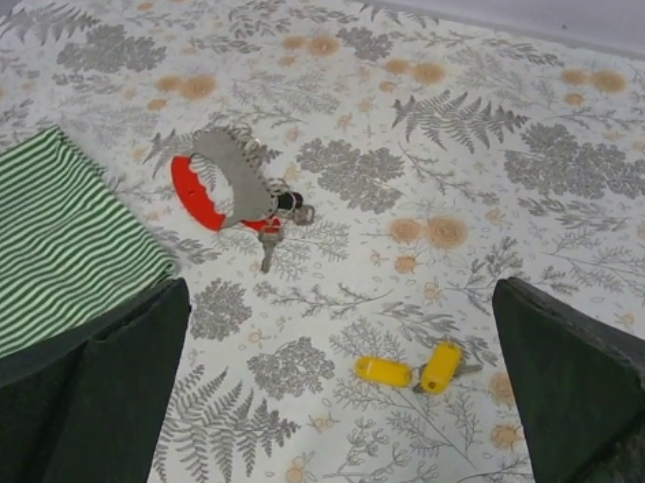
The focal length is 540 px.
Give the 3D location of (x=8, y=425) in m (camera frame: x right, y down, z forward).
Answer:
(-0.042, 0.024, 0.073)

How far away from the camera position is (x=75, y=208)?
1.860 ft

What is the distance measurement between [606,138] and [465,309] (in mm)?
272

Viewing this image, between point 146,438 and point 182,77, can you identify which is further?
point 182,77

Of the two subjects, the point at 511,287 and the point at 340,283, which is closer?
the point at 511,287

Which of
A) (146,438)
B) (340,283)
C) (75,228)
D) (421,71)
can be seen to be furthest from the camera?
(421,71)

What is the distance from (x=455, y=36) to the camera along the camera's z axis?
69.0 centimetres

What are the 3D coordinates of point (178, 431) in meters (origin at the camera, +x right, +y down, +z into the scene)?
(-0.117, 0.155, 0.446)

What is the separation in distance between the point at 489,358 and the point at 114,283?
34.9 centimetres

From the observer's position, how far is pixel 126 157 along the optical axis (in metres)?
0.618

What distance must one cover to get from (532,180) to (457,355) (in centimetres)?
21.7

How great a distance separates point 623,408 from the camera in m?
0.081

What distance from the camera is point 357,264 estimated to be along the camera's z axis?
516 mm

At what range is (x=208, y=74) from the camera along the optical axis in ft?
2.251

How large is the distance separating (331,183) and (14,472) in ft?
1.666

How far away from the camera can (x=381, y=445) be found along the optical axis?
42.5 cm

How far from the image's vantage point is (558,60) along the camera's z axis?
25.55 inches

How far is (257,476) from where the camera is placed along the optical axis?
0.421 metres

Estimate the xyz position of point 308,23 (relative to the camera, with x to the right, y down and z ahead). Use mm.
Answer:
(-20, -301, 729)

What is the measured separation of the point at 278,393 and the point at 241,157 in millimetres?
272

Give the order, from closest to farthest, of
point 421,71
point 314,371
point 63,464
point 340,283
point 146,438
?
point 63,464
point 146,438
point 314,371
point 340,283
point 421,71

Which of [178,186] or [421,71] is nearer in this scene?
[178,186]

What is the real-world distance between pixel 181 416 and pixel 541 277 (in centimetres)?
34.2
